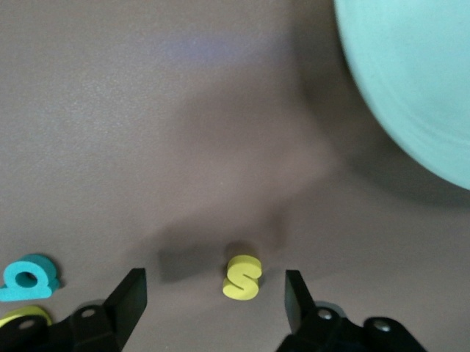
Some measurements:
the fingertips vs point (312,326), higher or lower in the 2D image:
higher
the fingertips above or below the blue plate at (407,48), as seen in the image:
below
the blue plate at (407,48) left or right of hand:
right
